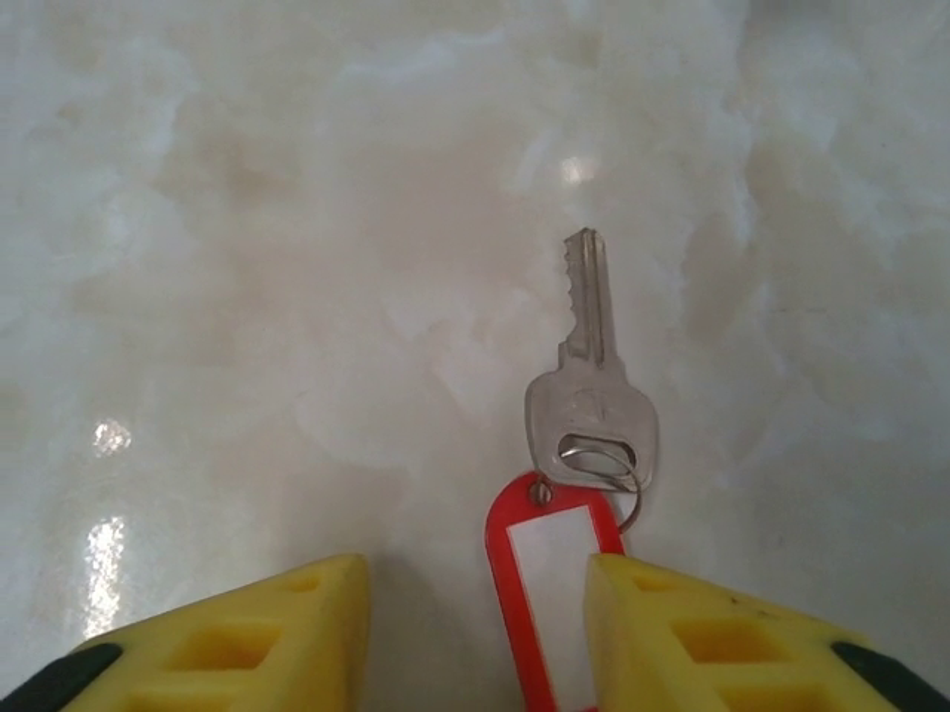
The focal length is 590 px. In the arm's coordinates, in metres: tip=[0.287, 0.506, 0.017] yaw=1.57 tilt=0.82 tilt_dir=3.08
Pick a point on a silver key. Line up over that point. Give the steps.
Silver key: at (582, 407)
Going straight down, the gripper lands at: (478, 582)
Offset right in the picture: about 0.019 m
Offset up in the picture: about 0.030 m
Picture right, in the arm's axes = (cos(yaw), sin(yaw)) = (cos(1.57), sin(1.57)) = (0.001, 1.000)
Picture up, in the arm's axes = (-sin(yaw), cos(yaw)) = (-1.000, 0.001)
Move = offset right * picture right + offset up * picture up = 0.019 * (0.001, 1.000) + 0.030 * (-1.000, 0.001) = (-0.030, 0.019) m
Target = tip + move = (0.287, 0.506) + (-0.030, 0.019) = (0.257, 0.525) m
Length of the move = sqrt((-0.030)^2 + 0.019^2) = 0.036 m
Lined up before the move (within 0.02 m)? 0.036 >= 0.02, so no
